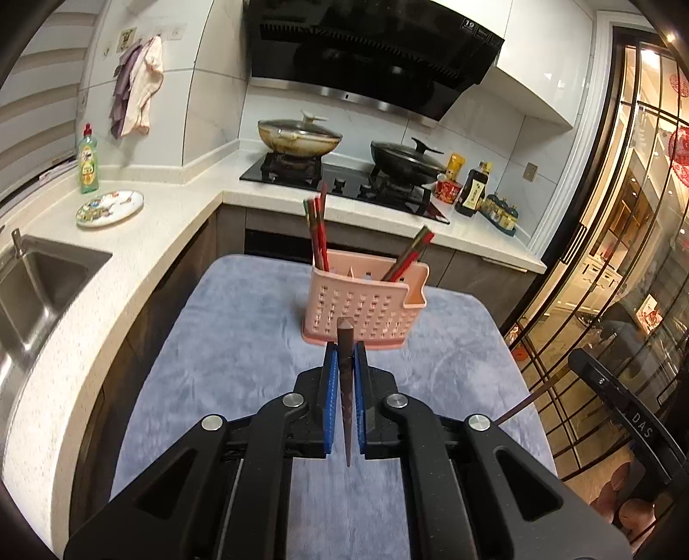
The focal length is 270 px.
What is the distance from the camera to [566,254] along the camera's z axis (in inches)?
35.76

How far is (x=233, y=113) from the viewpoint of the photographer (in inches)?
35.30

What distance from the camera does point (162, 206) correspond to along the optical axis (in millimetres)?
526

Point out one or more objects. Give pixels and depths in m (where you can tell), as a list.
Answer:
- white counter (142, 241): 0.409 m
- green soap bottle (88, 162)
- steel sink (30, 284)
- blue-grey cloth (241, 336): 0.401 m
- patterned plate (110, 208)
- stove (345, 183)

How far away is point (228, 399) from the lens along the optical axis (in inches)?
12.17

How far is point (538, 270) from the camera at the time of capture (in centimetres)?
95.7

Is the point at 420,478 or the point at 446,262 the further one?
the point at 446,262

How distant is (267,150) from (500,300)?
4.274ft

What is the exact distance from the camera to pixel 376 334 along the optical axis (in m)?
0.43

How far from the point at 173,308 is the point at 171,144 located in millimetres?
479

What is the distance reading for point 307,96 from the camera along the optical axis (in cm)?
99.6

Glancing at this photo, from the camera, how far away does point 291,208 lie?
2.408ft

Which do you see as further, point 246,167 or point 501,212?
point 501,212

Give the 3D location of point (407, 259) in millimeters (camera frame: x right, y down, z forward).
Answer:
(94, -30, 392)

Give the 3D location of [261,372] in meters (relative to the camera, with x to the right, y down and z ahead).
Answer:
(-0.124, 0.136, 0.361)

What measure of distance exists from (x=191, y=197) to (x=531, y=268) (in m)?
1.27

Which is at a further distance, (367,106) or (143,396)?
(367,106)

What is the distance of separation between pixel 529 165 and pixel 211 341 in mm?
1534
